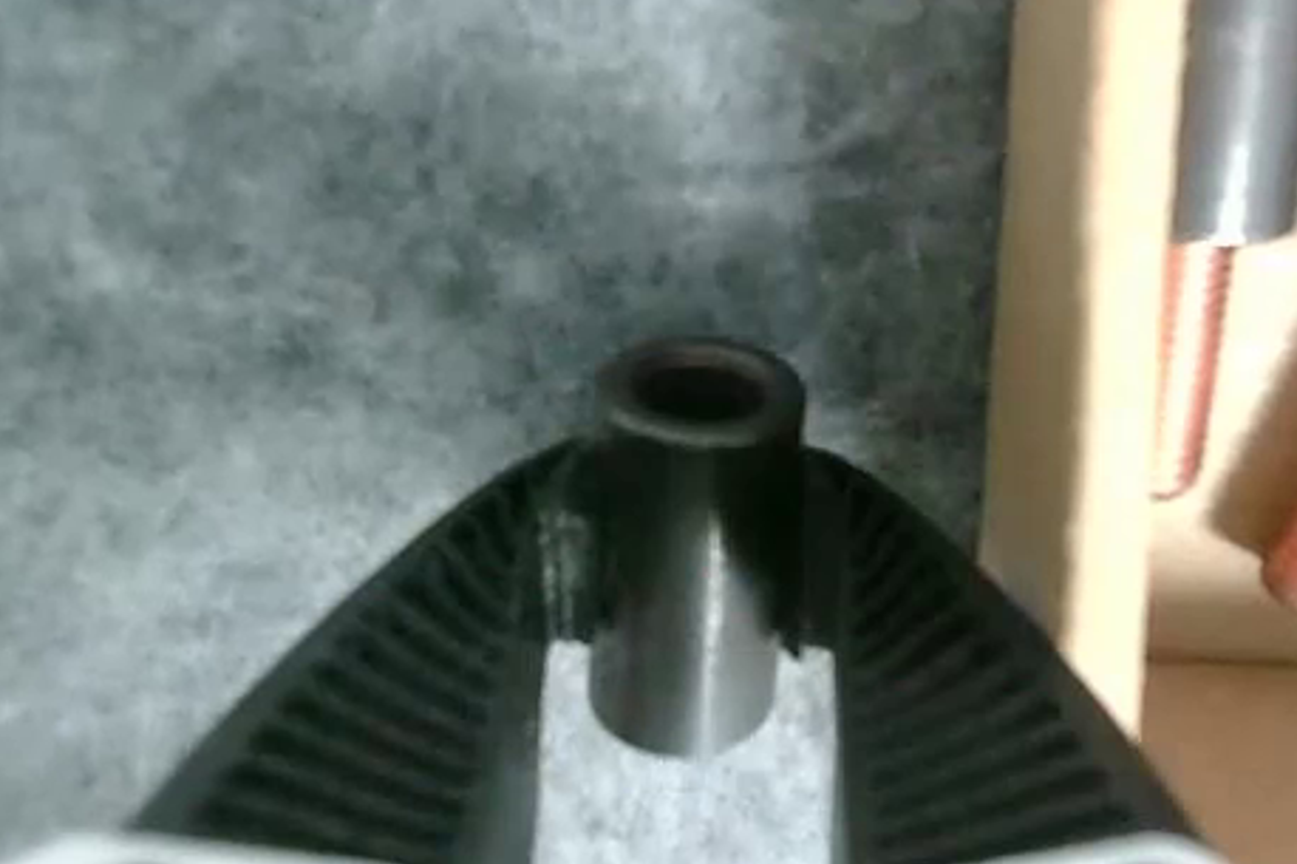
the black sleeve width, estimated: 1.9 cm
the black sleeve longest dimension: 3.8 cm
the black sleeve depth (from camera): 10.8 cm
